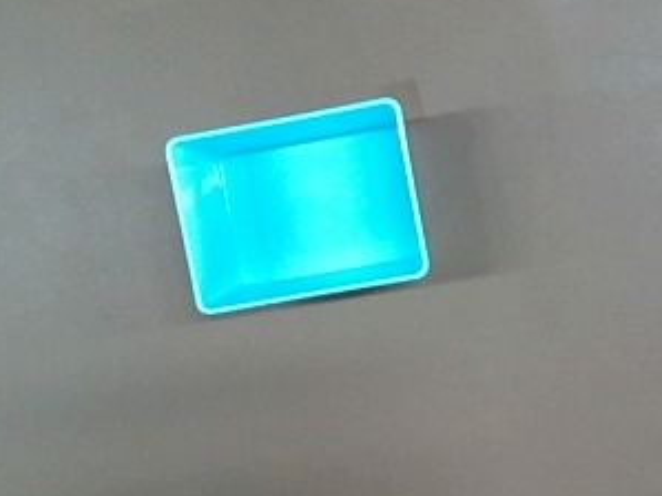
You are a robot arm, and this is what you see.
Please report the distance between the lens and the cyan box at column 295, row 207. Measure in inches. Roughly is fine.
23
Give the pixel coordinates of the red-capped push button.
not in the image
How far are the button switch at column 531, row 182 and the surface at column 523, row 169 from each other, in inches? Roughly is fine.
no button switch visible
